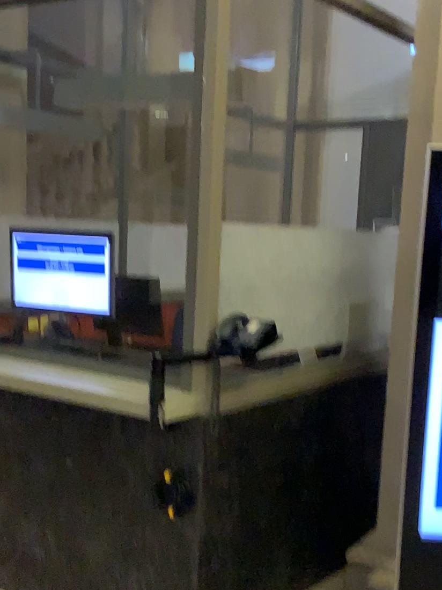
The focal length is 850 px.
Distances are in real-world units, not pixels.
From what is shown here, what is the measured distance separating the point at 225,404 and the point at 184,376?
18cm

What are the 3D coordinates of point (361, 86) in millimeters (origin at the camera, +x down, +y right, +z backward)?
(-975, 661, -4043)

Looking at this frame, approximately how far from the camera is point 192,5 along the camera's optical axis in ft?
10.0

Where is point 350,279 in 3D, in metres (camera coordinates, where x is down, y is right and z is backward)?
(-0.07, 0.60, -3.96)

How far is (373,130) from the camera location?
4070 millimetres

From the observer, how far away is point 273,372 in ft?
10.6

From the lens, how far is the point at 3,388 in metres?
3.35

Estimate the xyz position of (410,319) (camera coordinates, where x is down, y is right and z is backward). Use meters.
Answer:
(0.08, 0.58, -2.61)

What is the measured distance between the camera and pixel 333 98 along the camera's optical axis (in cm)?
402

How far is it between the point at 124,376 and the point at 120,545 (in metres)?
0.67

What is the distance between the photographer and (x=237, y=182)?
3856 millimetres

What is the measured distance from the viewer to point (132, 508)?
3.14 metres

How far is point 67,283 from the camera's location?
3680 mm

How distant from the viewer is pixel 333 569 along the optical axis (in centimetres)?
379

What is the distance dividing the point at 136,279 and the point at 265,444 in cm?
178
